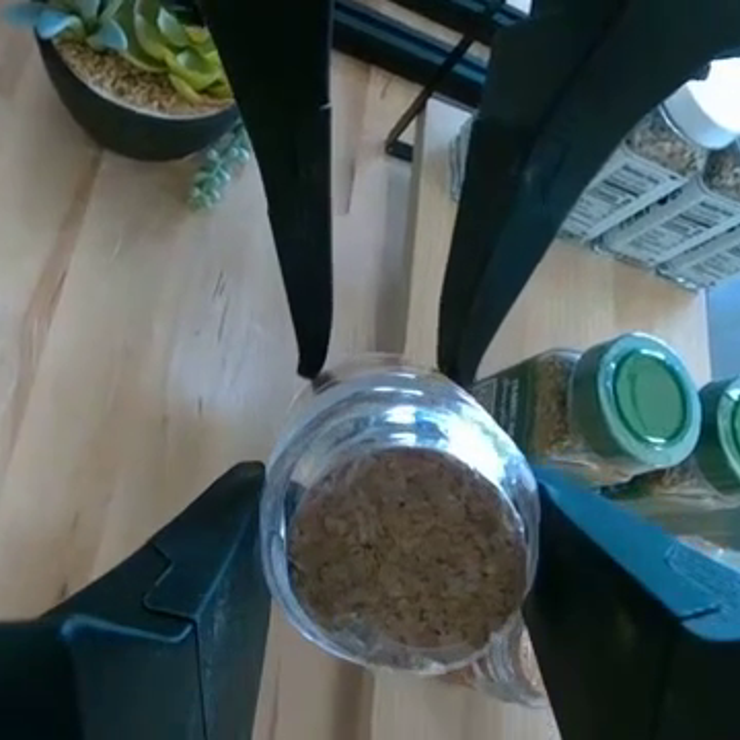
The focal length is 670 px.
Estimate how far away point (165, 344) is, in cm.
31.4
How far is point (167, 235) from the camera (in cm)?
32.9
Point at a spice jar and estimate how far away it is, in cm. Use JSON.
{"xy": [401, 504], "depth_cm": 8.2}
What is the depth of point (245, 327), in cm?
33.1
